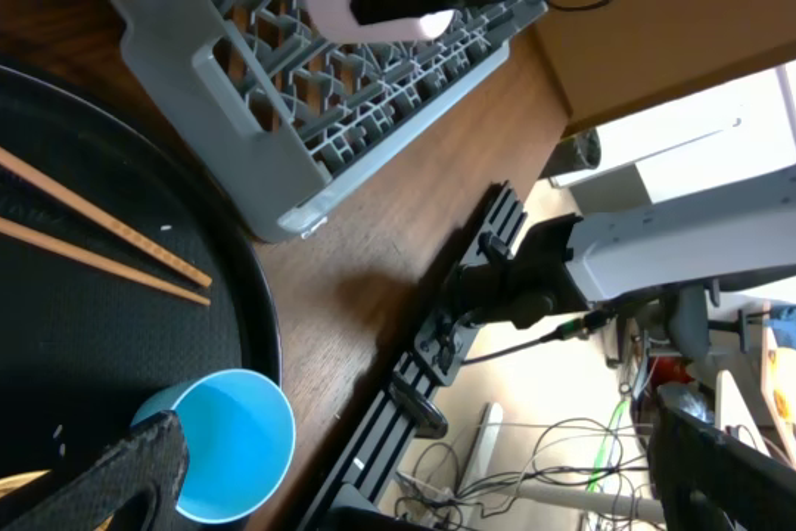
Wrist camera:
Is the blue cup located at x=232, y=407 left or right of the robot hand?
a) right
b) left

b) left

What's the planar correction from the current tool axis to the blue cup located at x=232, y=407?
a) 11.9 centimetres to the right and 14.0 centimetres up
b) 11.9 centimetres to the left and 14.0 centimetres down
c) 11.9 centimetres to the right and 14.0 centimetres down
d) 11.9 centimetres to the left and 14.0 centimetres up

b) 11.9 centimetres to the left and 14.0 centimetres down

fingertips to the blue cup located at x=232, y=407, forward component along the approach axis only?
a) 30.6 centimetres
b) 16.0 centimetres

b) 16.0 centimetres

